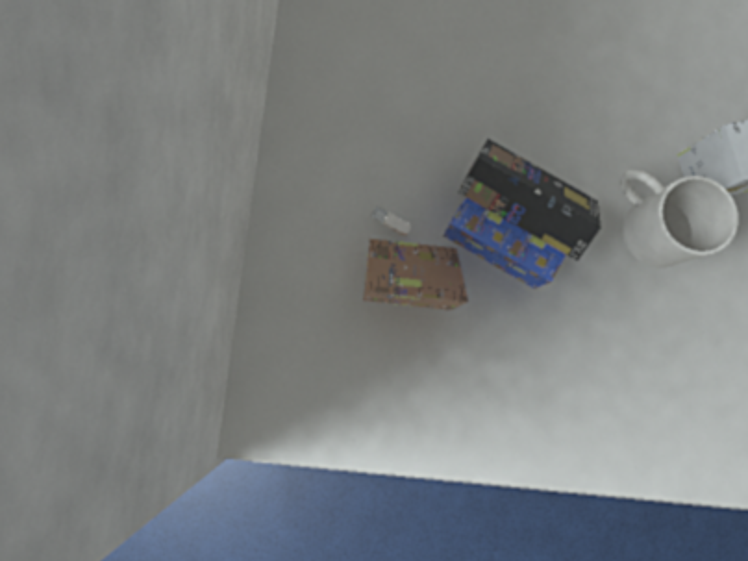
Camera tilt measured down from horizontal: 82°
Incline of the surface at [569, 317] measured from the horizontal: 0°
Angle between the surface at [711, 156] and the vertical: 0°
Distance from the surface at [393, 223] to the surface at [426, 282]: 4 inches
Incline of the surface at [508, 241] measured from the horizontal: 1°
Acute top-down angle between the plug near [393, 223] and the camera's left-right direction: 29°
